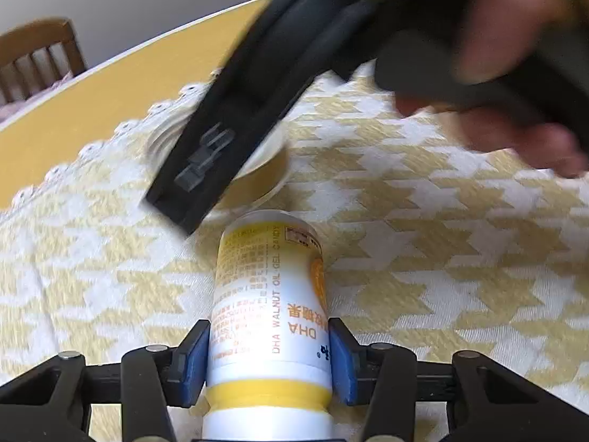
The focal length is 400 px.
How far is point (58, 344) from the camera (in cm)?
18.6
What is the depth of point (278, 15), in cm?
7.9
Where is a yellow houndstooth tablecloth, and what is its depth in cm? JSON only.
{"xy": [459, 262], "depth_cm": 18.5}
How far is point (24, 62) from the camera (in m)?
0.810
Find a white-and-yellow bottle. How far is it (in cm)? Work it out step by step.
Pixel: (269, 305)
Opposite edges: (211, 325), (327, 325)
Size in the image = 327 - 211 = 116 px
Actual size ≈ 4.0 cm
Depth = focal length · actual size / size in the image = 400 · 4.0 / 116 = 13.8 cm
